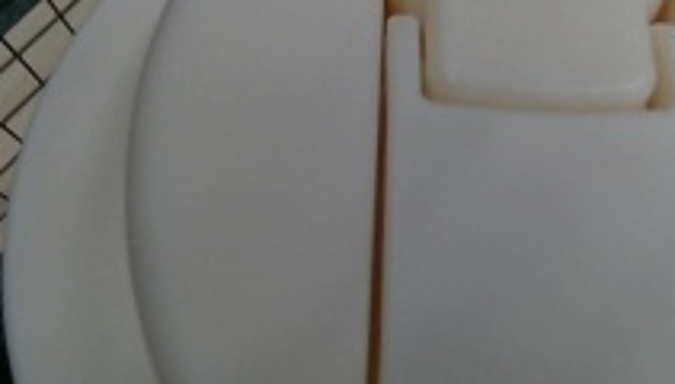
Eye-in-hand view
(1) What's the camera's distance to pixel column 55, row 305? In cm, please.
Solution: The camera is 6.5 cm from pixel column 55, row 305.
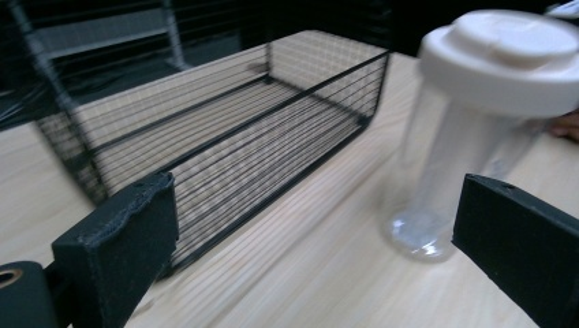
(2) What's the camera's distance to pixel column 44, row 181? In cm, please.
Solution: The camera is 31.3 cm from pixel column 44, row 181.
